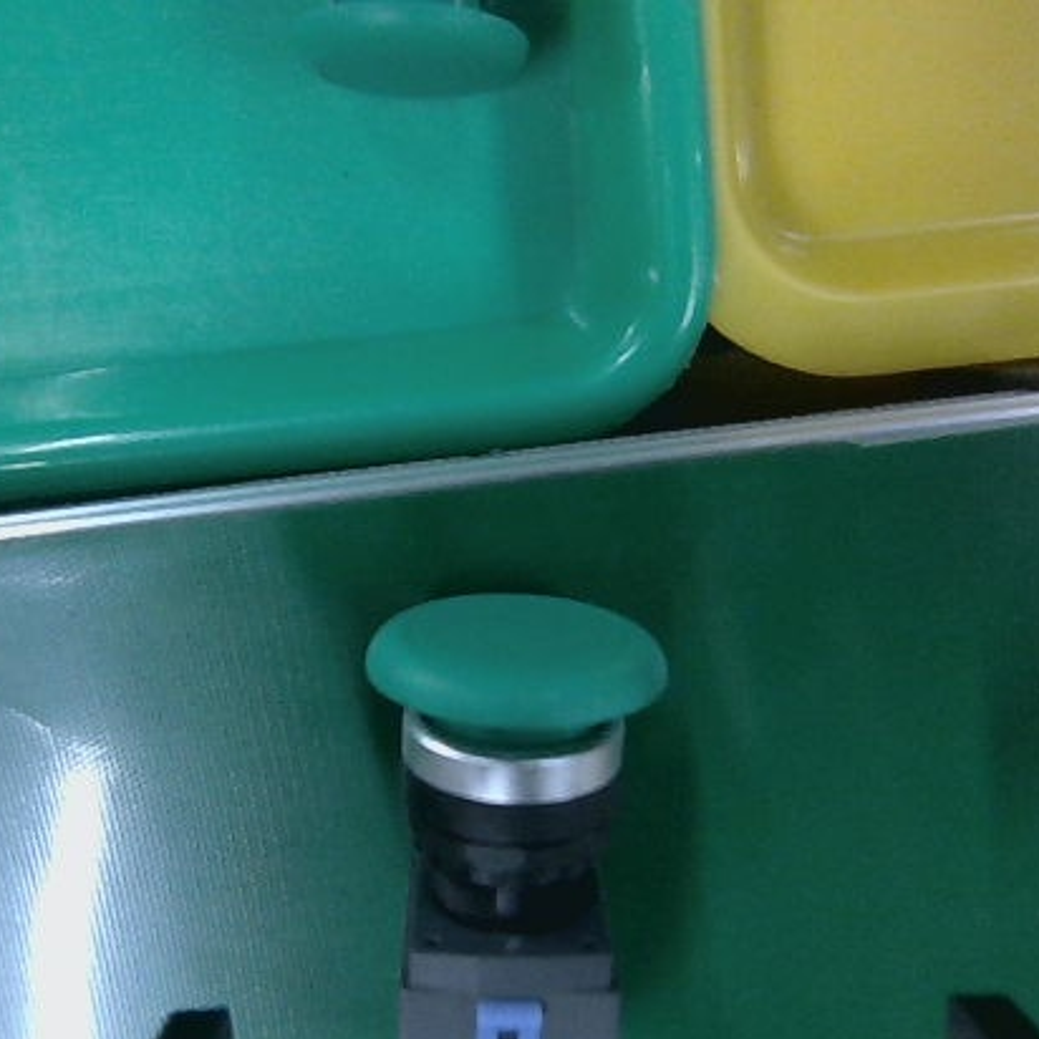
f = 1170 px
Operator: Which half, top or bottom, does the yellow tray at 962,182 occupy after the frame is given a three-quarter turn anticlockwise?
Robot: bottom
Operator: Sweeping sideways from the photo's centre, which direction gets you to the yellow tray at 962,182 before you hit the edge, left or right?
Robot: right
